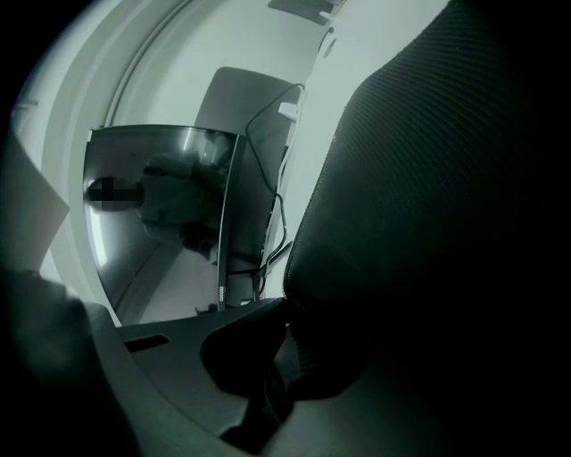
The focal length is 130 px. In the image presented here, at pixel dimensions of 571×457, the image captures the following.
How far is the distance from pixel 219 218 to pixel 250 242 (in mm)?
160

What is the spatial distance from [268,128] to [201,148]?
194mm

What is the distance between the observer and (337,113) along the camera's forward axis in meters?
0.147

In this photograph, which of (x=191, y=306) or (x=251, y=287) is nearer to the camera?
(x=191, y=306)

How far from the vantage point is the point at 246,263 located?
1.225 ft

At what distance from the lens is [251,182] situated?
0.321 metres

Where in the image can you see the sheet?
[429,206]

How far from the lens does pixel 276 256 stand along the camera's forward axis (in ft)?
0.814

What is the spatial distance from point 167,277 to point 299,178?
1.107 feet

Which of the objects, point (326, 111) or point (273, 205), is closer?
point (326, 111)

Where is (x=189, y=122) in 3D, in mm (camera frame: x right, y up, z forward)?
(-241, 265, 241)

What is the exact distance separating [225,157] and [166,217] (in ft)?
0.482

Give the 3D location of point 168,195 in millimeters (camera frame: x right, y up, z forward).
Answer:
(-200, 59, 183)

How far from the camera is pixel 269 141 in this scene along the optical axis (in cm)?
30.8

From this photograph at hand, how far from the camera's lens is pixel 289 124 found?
31.0 centimetres

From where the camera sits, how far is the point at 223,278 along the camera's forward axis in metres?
0.257

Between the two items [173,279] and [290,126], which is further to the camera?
[290,126]

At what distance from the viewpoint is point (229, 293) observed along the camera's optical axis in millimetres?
339
